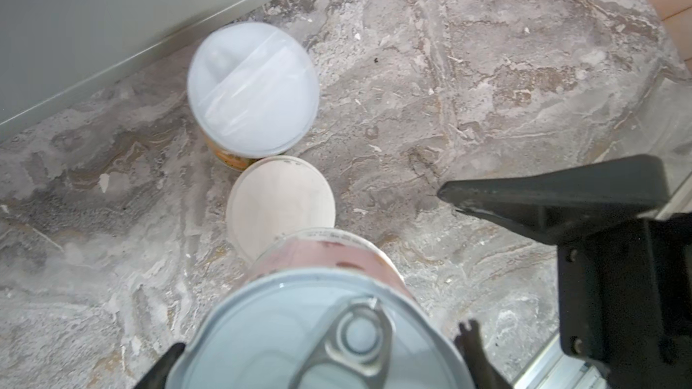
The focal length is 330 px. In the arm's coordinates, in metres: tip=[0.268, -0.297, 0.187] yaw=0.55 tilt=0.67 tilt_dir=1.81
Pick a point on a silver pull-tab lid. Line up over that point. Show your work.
Silver pull-tab lid: at (324, 374)
Spot straight below the gripper: (314, 359)
Offset right in the picture: about -0.002 m
Offset up in the picture: about 0.004 m
Picture right, in the arm's axes = (cos(yaw), sin(yaw)) = (cos(0.55), sin(0.55)) = (0.853, 0.523)
Picture up, in the arm's axes = (-sin(yaw), cos(yaw)) = (-0.523, 0.853)
Move = offset right * picture right + offset up * picture up = -0.002 * (0.853, 0.523) + 0.004 * (-0.523, 0.853) = (-0.004, 0.002) m
New position = tip + move = (0.268, -0.297) + (-0.004, 0.002) = (0.264, -0.295) m
Length of the move = sqrt((-0.004)^2 + 0.002^2) = 0.004 m
Lined up already (within 0.02 m)? 0.004 < 0.02, so yes
